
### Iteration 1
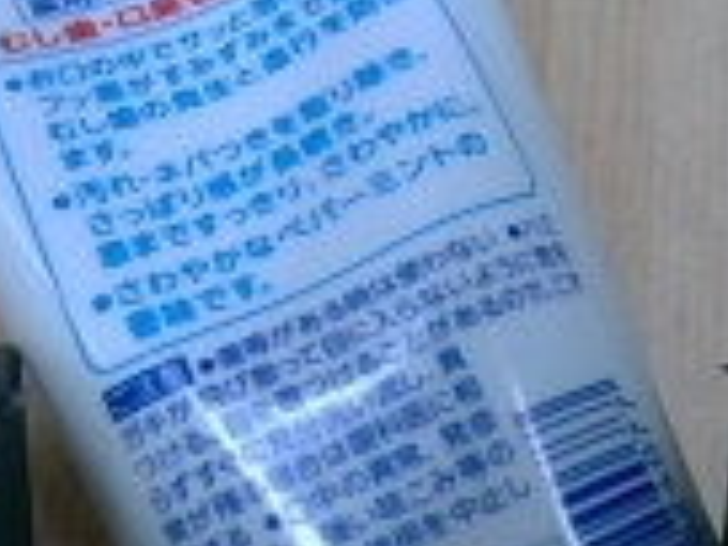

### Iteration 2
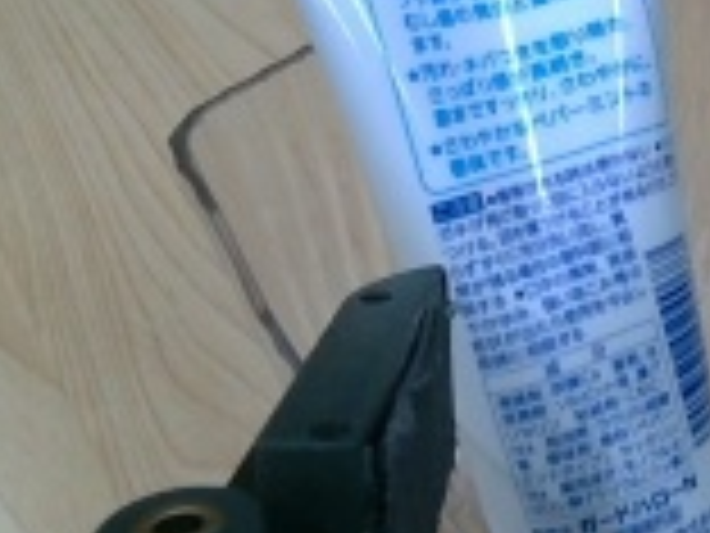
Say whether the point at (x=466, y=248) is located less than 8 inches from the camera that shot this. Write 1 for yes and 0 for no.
1
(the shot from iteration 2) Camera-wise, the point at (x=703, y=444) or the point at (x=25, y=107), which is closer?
The point at (x=703, y=444).
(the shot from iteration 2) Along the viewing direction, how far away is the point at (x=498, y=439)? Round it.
Around 6 inches.
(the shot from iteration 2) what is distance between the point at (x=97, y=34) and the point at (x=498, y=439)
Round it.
Around 9 inches.
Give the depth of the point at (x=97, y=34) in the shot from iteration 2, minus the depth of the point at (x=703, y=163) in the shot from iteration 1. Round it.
8 inches.
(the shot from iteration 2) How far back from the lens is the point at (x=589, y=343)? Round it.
Around 5 inches.
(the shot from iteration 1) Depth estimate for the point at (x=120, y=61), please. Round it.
Around 4 inches.
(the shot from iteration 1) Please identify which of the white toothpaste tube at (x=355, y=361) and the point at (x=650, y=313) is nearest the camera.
The white toothpaste tube at (x=355, y=361).
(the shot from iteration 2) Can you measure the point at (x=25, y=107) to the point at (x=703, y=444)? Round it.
Around 9 inches.
